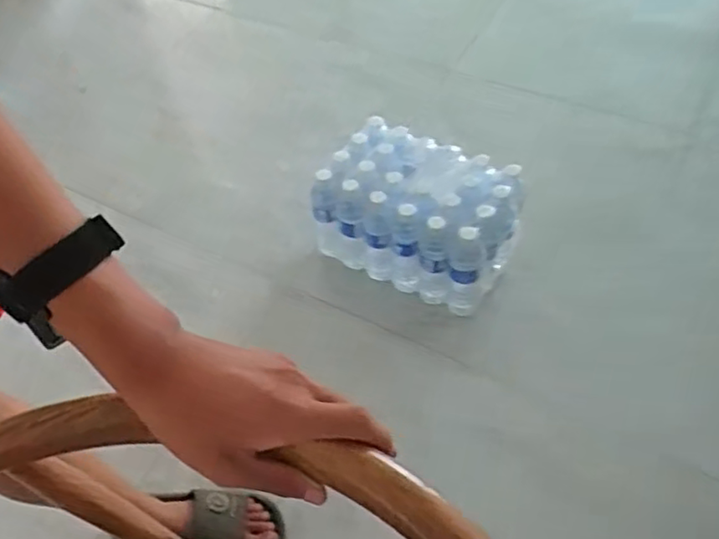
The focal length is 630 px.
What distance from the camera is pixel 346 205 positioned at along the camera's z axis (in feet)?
3.89

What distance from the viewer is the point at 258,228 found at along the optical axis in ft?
4.59

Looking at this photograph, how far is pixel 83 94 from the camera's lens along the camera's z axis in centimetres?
166.8

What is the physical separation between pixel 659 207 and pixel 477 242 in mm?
1128

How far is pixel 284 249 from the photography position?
4.381ft

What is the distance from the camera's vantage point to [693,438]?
97.3 cm

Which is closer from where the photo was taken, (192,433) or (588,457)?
(192,433)

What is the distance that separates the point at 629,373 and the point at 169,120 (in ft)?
4.04

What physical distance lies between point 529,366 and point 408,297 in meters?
0.26

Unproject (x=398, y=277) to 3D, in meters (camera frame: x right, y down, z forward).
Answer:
(0.077, 0.016, 1.231)

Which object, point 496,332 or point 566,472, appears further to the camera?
point 496,332

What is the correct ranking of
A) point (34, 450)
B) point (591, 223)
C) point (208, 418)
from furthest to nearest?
1. point (591, 223)
2. point (34, 450)
3. point (208, 418)

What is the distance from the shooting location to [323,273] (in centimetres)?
127.0

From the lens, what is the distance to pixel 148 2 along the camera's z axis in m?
2.07

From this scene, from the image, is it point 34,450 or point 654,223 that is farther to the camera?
point 654,223

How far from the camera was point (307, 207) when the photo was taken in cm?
138.2

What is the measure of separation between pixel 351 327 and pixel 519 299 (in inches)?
12.66

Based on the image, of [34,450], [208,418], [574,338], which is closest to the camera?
[208,418]

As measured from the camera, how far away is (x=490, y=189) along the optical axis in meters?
1.09

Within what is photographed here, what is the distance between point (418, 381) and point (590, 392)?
29.4 cm

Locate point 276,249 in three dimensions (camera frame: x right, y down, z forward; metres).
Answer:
(-0.177, -0.042, 1.343)

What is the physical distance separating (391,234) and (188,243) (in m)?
0.53

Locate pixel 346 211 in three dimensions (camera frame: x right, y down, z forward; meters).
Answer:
(-0.024, -0.110, 1.184)
